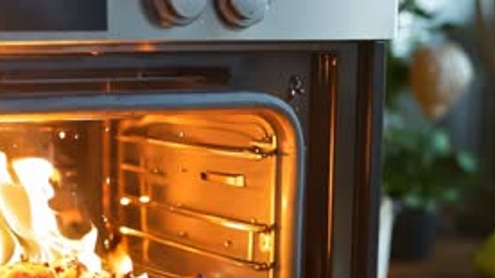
How far back from the lens is the potted plant at [422, 183]? Answer in a sentence. From the look of it, the potted plant at [422, 183] is 2.33 meters from the camera.
